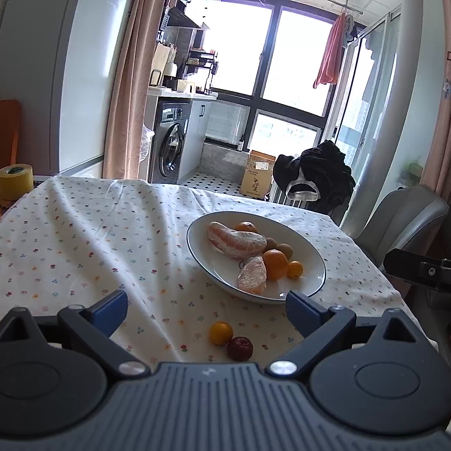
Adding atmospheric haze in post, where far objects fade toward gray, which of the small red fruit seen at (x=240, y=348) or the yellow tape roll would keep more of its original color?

The small red fruit

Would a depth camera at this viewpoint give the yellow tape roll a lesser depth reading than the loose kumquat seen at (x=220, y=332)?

No

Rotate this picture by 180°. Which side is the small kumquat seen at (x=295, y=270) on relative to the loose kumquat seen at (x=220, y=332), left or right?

Left

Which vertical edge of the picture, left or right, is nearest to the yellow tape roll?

Left

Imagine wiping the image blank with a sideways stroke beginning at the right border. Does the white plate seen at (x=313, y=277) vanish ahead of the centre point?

Yes

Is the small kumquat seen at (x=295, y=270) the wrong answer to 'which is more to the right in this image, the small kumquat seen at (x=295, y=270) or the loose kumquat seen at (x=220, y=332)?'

No

